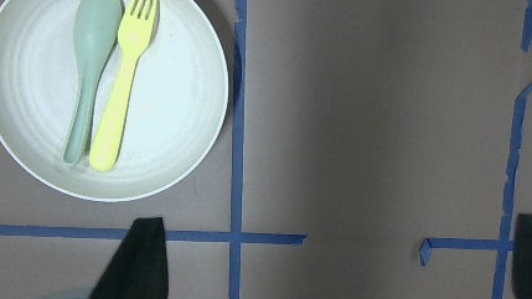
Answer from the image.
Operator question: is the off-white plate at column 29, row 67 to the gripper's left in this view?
Yes.
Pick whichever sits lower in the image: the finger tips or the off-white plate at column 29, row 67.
In the image, the finger tips appear lower than the off-white plate at column 29, row 67.
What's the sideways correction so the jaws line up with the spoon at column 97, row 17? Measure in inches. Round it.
7 inches left to line up with the spoon at column 97, row 17.
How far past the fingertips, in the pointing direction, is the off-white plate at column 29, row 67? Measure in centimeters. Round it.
The off-white plate at column 29, row 67 is 32 centimeters ahead.
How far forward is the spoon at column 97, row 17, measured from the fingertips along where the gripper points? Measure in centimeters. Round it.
About 31 centimeters.
